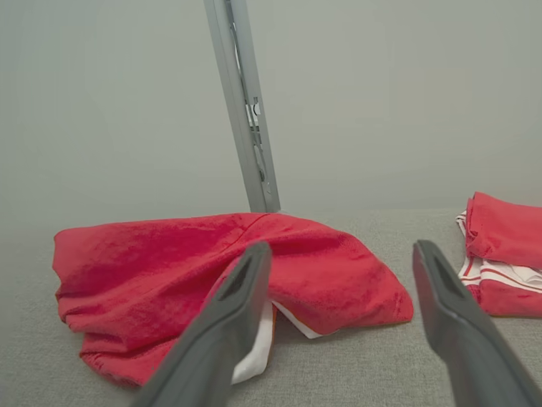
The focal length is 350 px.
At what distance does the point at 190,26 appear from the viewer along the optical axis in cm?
72.5

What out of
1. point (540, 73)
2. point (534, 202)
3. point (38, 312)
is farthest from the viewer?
point (534, 202)

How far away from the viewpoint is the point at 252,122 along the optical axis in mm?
786

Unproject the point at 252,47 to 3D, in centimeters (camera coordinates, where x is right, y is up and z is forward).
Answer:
(-3.4, 30.3, 72.2)

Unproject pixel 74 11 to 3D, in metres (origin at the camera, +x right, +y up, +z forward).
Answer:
(-0.376, 0.373, 0.771)

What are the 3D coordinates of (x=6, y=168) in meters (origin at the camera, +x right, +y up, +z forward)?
(-0.634, 0.084, 0.974)

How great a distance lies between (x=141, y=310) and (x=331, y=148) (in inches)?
22.65

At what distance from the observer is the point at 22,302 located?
397 millimetres

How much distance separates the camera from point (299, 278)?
249mm

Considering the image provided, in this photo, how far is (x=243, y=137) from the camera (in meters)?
0.80

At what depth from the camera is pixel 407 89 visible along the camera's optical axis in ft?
2.18

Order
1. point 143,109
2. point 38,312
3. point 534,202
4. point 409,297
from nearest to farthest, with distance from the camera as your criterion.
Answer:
1. point 409,297
2. point 38,312
3. point 534,202
4. point 143,109

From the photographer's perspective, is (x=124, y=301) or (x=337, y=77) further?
(x=337, y=77)

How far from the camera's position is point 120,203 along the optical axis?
934mm

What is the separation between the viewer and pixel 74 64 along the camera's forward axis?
0.82 meters

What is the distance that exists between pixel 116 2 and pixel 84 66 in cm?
15.0

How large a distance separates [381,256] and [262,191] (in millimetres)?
515

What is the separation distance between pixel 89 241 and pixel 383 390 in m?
0.27

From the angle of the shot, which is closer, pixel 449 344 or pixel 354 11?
pixel 449 344

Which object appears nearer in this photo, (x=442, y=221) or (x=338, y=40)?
(x=442, y=221)

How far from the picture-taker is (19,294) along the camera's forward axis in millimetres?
414

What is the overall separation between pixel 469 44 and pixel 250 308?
0.71m

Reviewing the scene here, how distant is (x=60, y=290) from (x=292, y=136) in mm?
542
